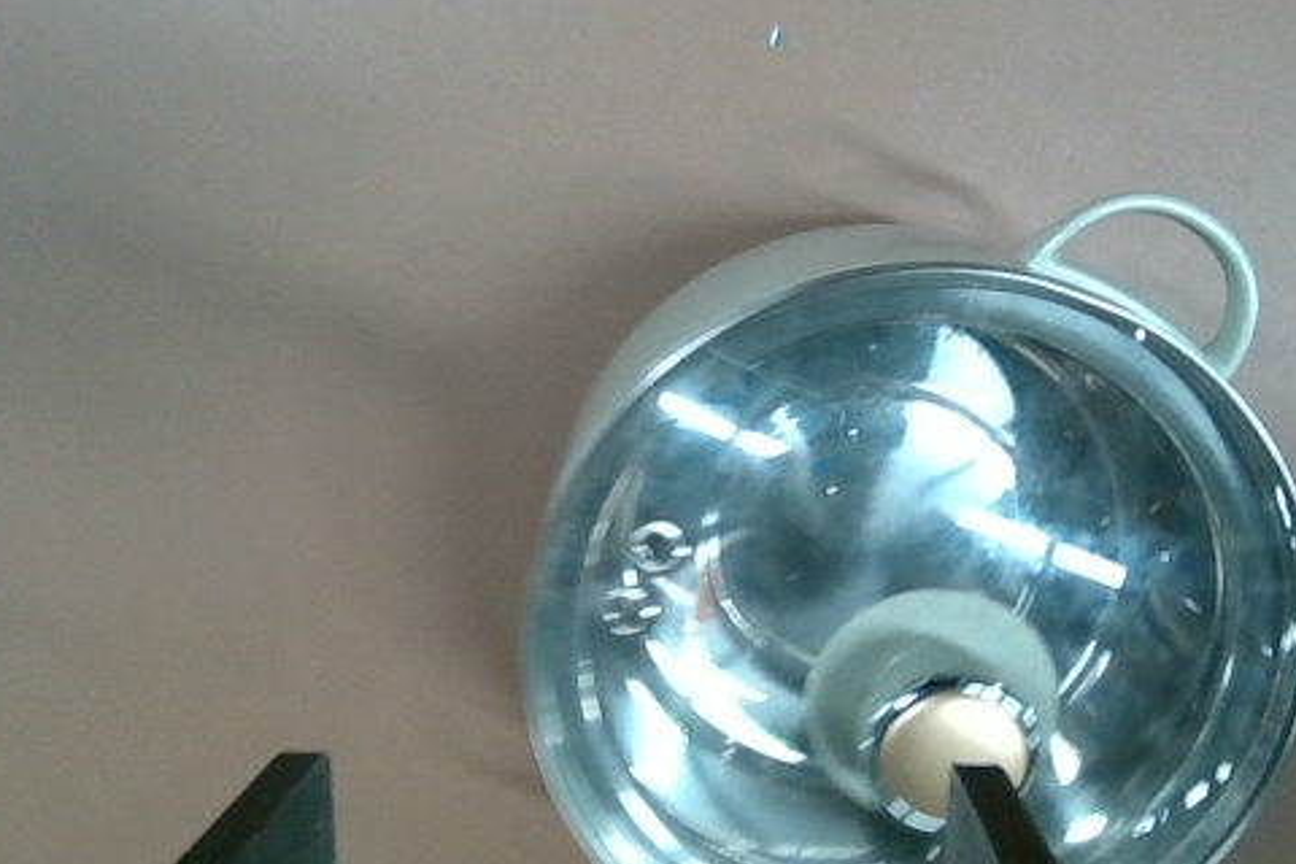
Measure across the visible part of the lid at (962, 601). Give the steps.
Actual span ≈ 23.8 cm
Opposite edges: (551, 792), (1277, 455)
Span in the image = sqrt((1277 - 551)^2 + (792 - 455)^2) = 800 px
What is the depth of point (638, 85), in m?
0.405
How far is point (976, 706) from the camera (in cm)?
25.9
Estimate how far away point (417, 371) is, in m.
0.430
